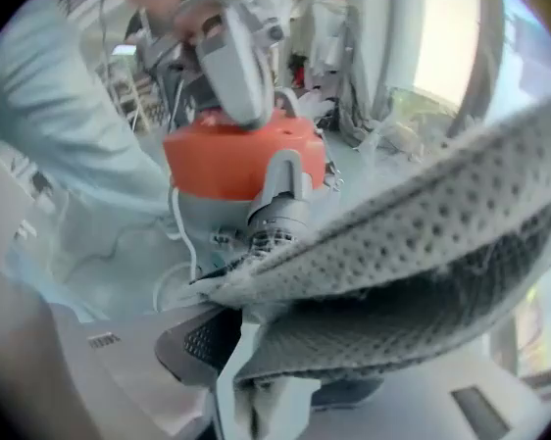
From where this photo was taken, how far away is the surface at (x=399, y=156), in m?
0.933

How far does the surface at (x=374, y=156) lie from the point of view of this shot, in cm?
97.6

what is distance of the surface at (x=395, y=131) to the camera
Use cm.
87.5

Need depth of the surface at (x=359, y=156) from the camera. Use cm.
101.3

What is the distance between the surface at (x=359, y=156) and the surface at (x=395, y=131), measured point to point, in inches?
14.8

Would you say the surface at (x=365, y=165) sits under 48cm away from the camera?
no

